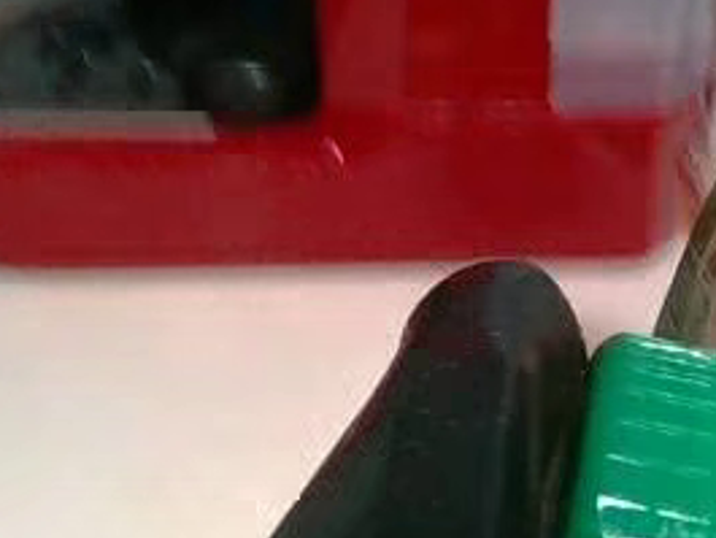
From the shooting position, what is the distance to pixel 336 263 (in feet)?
1.078

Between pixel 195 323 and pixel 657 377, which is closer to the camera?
pixel 657 377

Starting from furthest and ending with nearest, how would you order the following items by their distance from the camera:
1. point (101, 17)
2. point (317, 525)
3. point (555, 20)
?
1. point (101, 17)
2. point (555, 20)
3. point (317, 525)

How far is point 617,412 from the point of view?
7.2 cm

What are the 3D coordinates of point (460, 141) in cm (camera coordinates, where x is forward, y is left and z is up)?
(31.1, -2.9, 3.6)

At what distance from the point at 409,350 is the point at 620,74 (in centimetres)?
24.4

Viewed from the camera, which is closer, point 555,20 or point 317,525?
point 317,525

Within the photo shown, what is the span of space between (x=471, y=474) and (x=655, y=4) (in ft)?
0.870

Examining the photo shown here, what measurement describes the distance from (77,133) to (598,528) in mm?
277

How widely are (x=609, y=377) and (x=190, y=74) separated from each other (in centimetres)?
27.5

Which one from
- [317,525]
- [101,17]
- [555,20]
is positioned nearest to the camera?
[317,525]

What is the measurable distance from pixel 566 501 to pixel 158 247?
0.866ft

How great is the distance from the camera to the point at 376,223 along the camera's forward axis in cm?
32.2

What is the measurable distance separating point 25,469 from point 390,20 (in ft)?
0.468

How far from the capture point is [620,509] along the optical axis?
6.8 centimetres

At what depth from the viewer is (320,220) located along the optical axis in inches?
12.67

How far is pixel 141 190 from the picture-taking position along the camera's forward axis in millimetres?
317

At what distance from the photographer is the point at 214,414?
26.9cm

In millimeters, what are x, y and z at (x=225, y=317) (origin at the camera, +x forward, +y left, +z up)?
(307, 34, -13)

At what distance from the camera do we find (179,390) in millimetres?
279

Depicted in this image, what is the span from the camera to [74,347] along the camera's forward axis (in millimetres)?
298

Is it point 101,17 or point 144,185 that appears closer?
point 144,185

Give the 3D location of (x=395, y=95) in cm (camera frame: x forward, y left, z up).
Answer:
(31.0, -1.1, 4.9)
